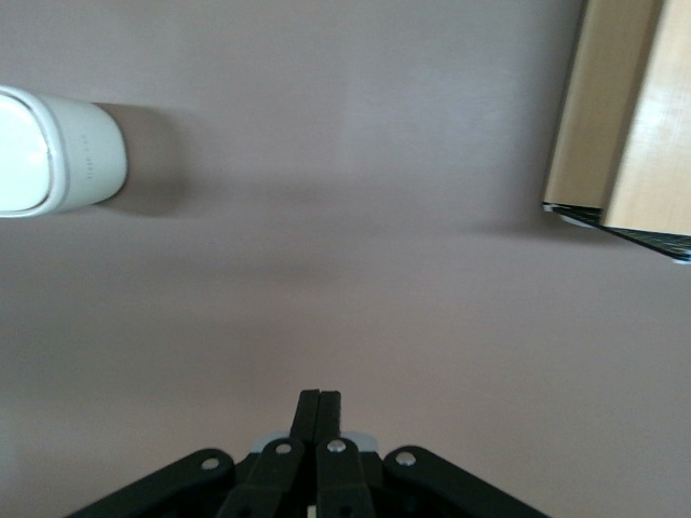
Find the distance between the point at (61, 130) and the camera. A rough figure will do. 42cm
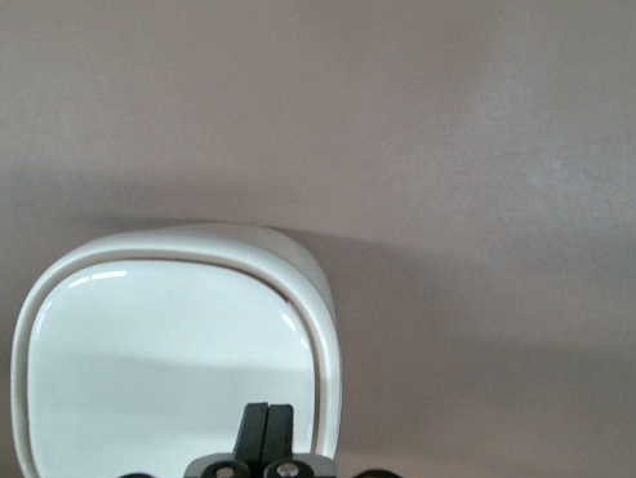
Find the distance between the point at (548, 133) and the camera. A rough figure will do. 31cm
